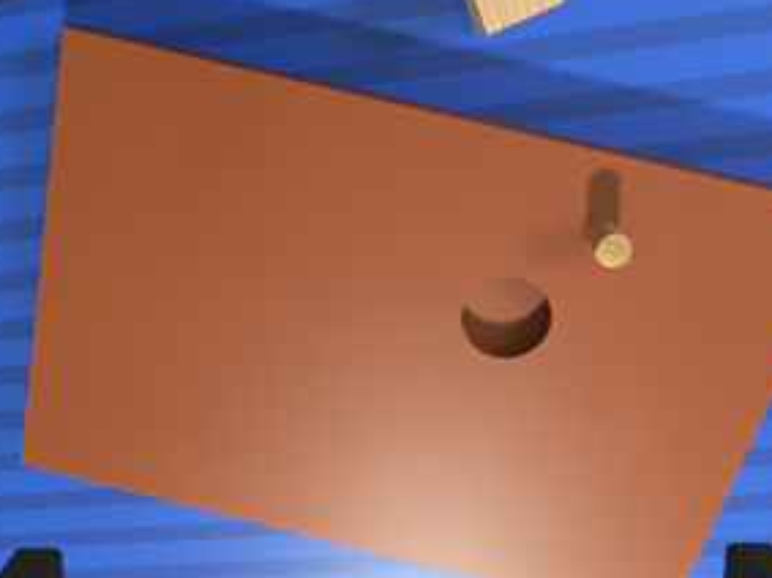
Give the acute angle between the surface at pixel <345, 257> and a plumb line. 90°
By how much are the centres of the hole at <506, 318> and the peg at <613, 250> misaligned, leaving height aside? 3.5 centimetres
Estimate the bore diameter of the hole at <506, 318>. 2.6 centimetres
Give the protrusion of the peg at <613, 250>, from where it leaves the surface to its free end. 1.2 centimetres
